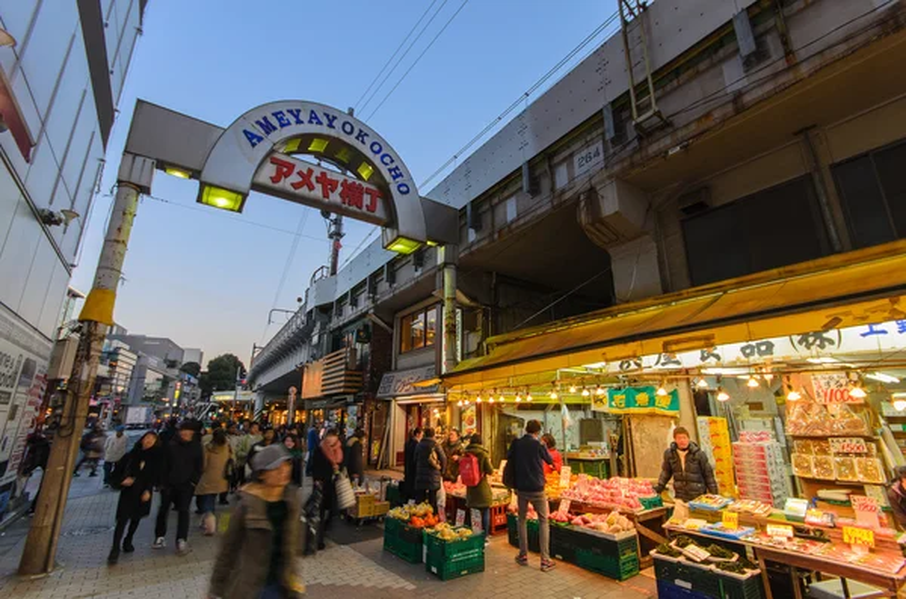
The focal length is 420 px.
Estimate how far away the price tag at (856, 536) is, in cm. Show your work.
Edges: (841, 534), (875, 539)
Real size ~ 39.3 cm
Apparent size = sqrt((875 - 841)**2 + (539 - 534)**2) = 34 px
Distance from the camera = focal length * real size / apparent size = 420 * 39.3 / 34 = 485.5 cm
